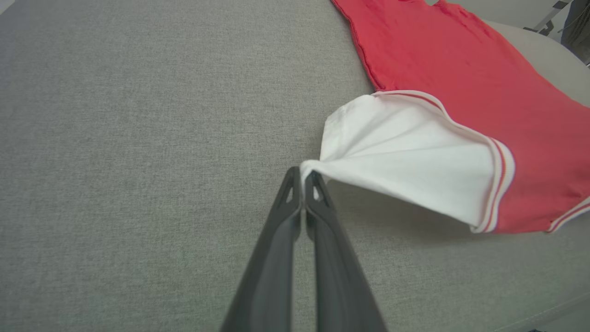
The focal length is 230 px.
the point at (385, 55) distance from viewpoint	0.28 m
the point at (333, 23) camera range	0.29 m
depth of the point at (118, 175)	0.16 m
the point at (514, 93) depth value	0.29 m
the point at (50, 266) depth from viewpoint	0.14 m
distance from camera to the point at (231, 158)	0.18 m
